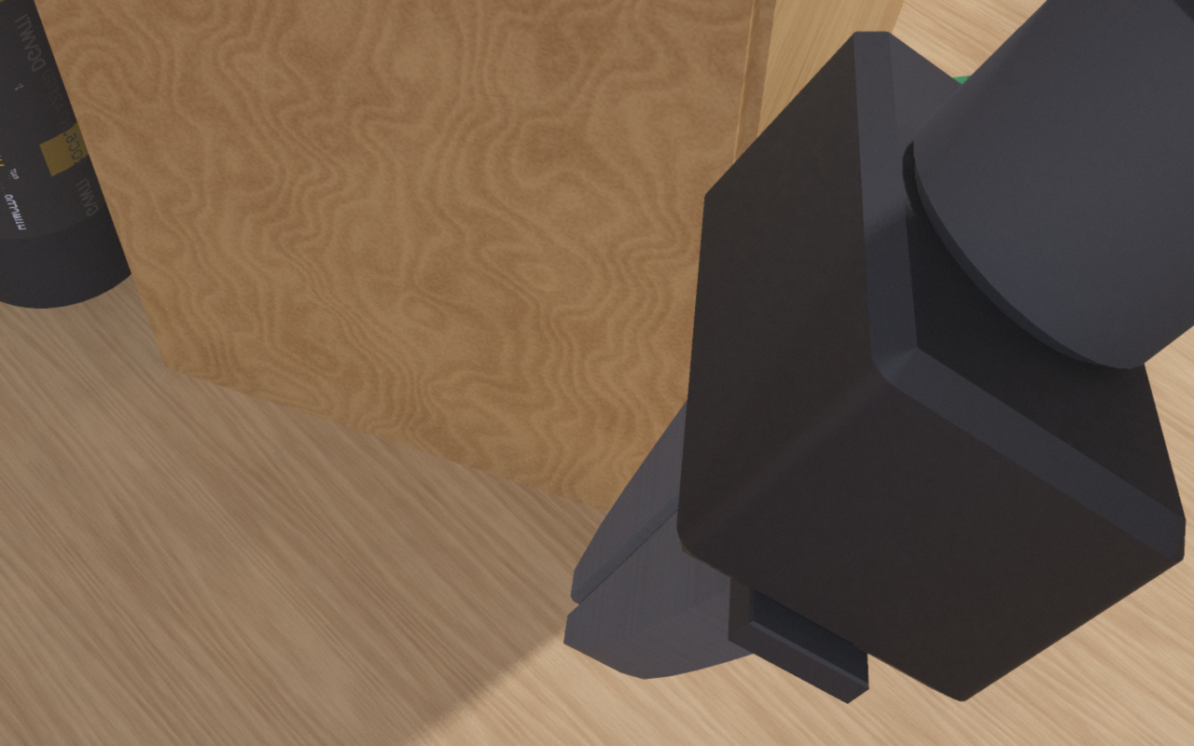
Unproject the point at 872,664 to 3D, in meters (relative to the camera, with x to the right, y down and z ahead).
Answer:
(0.091, 0.096, 0.494)

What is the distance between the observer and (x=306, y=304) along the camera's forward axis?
19.47 inches

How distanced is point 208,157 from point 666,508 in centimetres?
23.4

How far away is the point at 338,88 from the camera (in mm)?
407

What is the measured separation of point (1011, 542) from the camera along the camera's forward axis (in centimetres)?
20.7

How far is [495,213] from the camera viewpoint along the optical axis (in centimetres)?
42.3

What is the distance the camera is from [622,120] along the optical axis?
37.8 cm

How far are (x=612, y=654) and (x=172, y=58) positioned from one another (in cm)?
23.7

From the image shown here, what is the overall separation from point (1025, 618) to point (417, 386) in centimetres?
31.8

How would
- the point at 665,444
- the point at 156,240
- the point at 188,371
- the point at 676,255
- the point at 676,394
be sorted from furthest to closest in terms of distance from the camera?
the point at 188,371 > the point at 156,240 > the point at 676,394 > the point at 676,255 > the point at 665,444

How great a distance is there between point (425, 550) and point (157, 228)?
0.140 metres

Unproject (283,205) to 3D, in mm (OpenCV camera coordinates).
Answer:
(-96, -51, 457)

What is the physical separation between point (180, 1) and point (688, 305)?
0.161 m

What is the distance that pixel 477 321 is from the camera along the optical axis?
18.39 inches

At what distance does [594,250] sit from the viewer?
42.0cm

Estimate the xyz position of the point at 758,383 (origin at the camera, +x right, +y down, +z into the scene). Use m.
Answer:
(0.024, 0.002, 0.218)

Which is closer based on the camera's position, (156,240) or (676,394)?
(676,394)

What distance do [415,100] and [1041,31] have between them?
0.734 feet

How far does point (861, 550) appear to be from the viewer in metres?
0.211

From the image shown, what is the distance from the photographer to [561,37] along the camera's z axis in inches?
14.31

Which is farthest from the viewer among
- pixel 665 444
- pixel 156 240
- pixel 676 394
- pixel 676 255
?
pixel 156 240

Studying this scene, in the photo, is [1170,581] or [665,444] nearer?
[665,444]

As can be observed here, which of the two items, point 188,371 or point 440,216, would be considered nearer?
point 440,216
